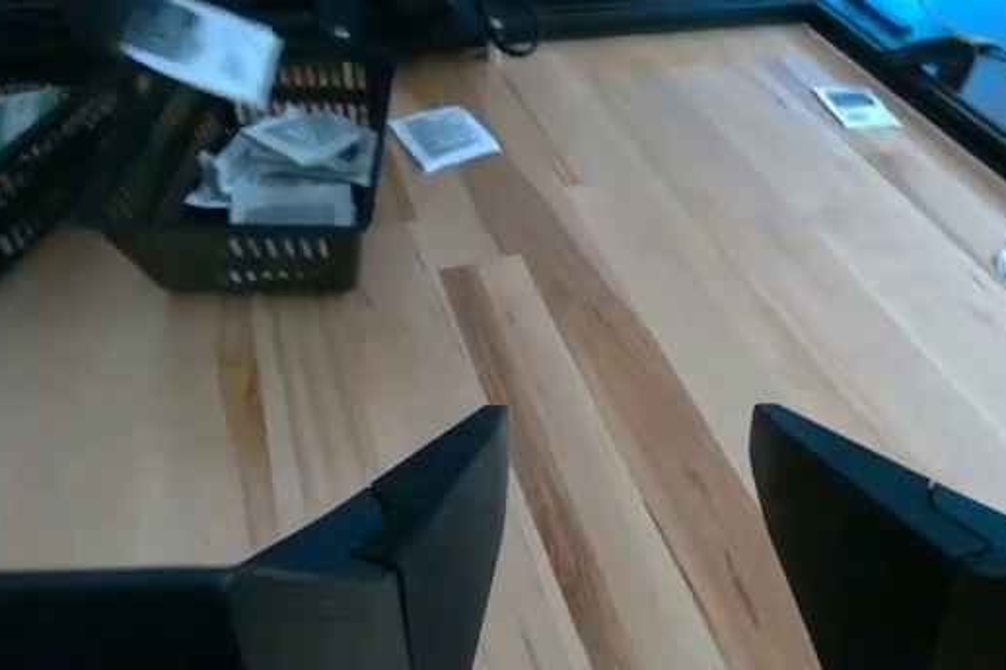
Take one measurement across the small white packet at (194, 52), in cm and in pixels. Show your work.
Real size ≈ 3.1 cm
Edge pixels: (182, 82), (213, 6)
Apparent size = √((213 − 182)² + (82 − 6)²) = 82 px
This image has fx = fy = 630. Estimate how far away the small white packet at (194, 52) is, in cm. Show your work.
Distance from the camera = focal length × real size / apparent size = 630 × 3.1 / 82 = 23.8 cm
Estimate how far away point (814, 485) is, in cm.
8.3
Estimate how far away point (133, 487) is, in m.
0.231
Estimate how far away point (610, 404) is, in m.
0.283
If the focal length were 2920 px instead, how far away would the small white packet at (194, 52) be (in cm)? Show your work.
Distance from the camera = focal length × real size / apparent size = 2920 × 3.1 / 82 = 110.4 cm
